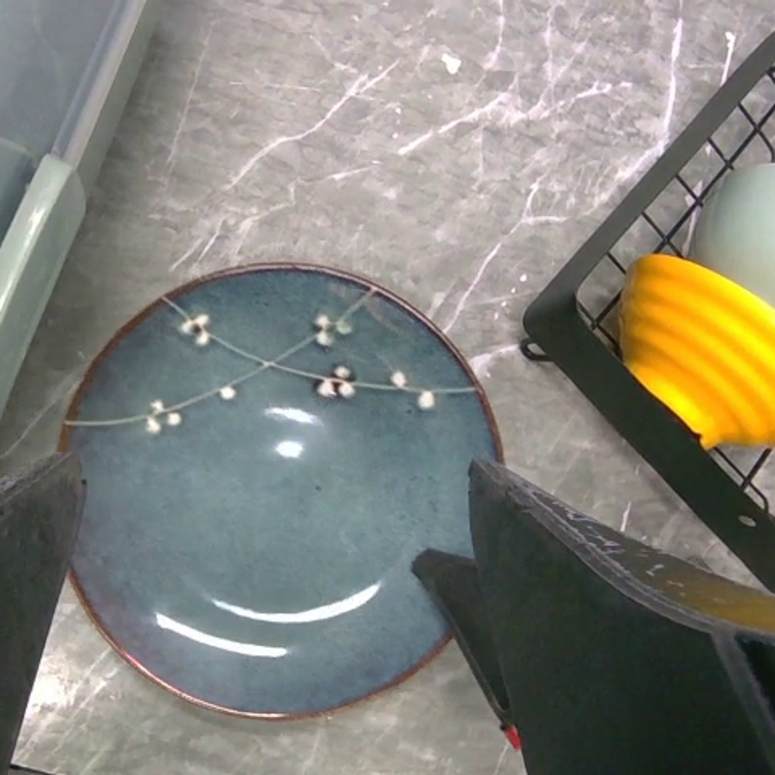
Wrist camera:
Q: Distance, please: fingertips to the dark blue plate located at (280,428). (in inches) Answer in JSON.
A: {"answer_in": 8.1}
